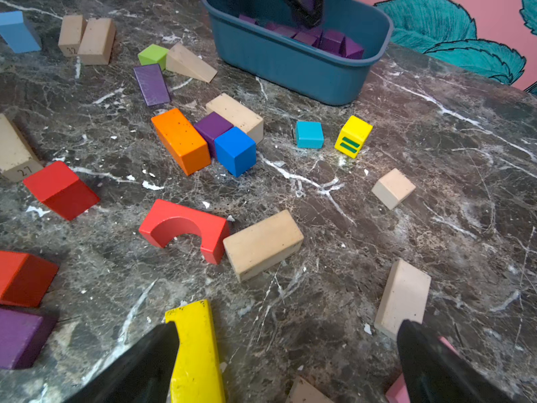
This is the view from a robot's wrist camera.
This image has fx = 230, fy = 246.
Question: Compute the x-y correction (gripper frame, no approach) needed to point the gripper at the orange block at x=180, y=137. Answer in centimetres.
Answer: It's 10.3 centimetres left and 4.6 centimetres up.

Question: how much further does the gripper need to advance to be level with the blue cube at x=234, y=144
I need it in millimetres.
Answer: About 164 millimetres along the axis.

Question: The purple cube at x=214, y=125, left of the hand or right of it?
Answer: From what I can see, left.

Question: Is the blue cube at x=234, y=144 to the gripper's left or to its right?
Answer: Pretty sure it's left.

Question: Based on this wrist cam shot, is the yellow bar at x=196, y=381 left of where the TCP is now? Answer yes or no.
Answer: Yes

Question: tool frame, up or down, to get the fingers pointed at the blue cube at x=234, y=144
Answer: For pointing at the blue cube at x=234, y=144, the required vertical shift in the end effector's frame is up.

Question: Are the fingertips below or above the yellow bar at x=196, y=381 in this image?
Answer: In the image, the fingertips are above the yellow bar at x=196, y=381.

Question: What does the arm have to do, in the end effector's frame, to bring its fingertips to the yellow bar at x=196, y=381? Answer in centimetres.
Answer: Move the gripper 5.7 centimetres left, 7.0 centimetres down and 2.0 centimetres forward.

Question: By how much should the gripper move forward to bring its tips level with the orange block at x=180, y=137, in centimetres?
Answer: Approx. 16.4 centimetres.

